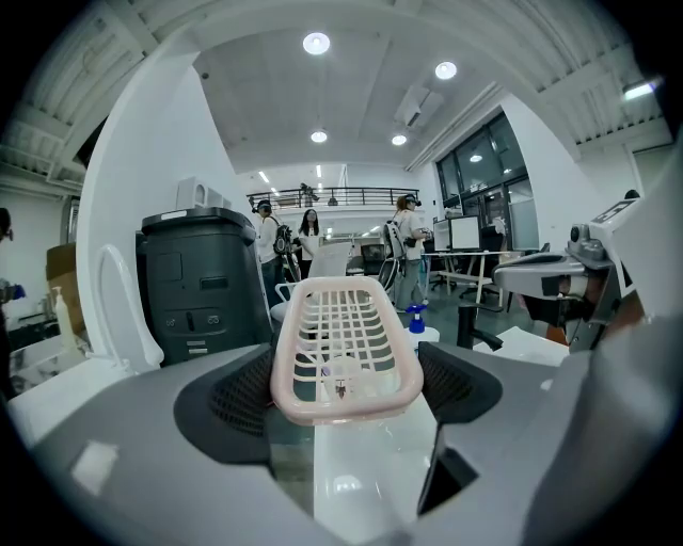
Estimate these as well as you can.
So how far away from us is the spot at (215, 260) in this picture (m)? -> 0.577 meters
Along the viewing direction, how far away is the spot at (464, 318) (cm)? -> 30.0 centimeters
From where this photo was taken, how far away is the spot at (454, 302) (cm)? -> 222.0 centimeters
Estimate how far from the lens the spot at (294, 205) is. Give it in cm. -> 576.8 centimeters
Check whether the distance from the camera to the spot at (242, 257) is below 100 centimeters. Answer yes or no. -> yes
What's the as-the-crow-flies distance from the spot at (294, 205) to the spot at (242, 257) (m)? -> 5.832 meters
